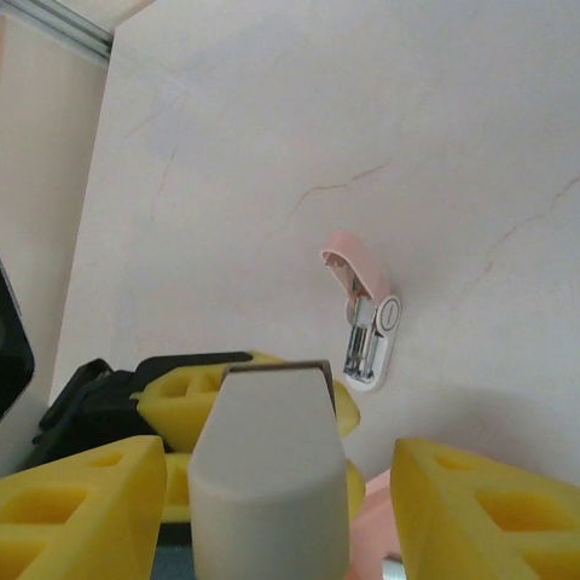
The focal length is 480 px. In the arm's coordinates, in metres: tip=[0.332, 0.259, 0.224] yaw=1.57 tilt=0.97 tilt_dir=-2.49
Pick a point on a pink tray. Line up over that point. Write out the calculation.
Pink tray: pixel (371, 526)
Spot straight below the gripper: (543, 429)
Offset right in the picture ~ -0.101 m
Offset up in the picture ~ -0.060 m
Picture right, in the arm's axes = (cos(yaw), sin(yaw)) = (cos(1.57), sin(1.57)) = (0.001, 1.000)
Picture up, in the arm's axes = (-sin(yaw), cos(yaw)) = (-1.000, 0.001)
Move = offset right * picture right + offset up * picture up = -0.101 * (0.001, 1.000) + (-0.060) * (-1.000, 0.001) = (0.060, -0.101) m
New position = tip + move = (0.332, 0.259) + (0.060, -0.101) = (0.392, 0.158) m
Length of the move = sqrt(0.060**2 + (-0.101)**2) = 0.117 m
Lined up before moving (within 0.02 m)? 0.117 >= 0.02, so no
